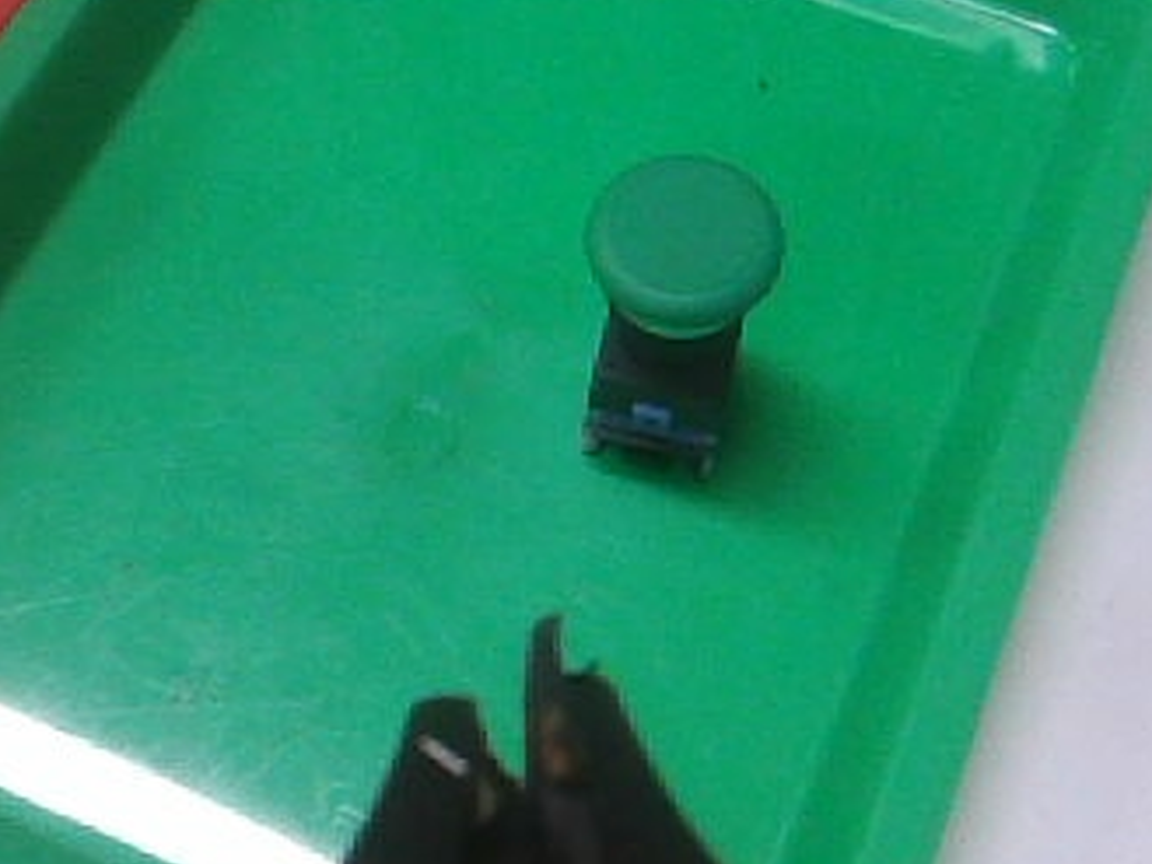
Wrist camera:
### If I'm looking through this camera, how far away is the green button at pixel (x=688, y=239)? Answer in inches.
12.9 inches.

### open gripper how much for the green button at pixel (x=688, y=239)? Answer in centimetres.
3.7 centimetres.

